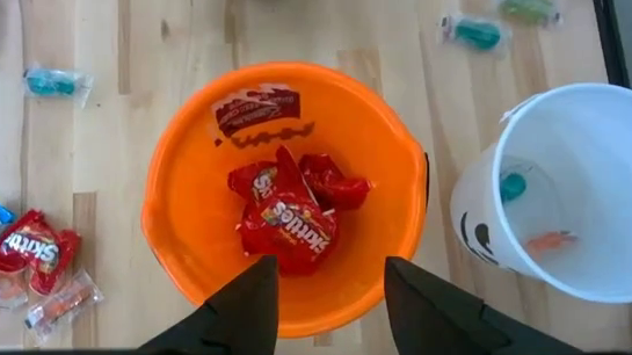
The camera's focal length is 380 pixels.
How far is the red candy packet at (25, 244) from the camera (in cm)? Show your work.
Actual size ≈ 6.6 cm
Edges: (3, 232), (66, 267)
Apparent size = √((66 − 3)² + (267 − 232)²) = 72 px
Distance = focal length × actual size ÷ apparent size = 380 × 6.6 ÷ 72 = 34.8 cm
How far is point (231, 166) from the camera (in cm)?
31.5
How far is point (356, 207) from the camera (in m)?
0.309
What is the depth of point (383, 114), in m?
0.230
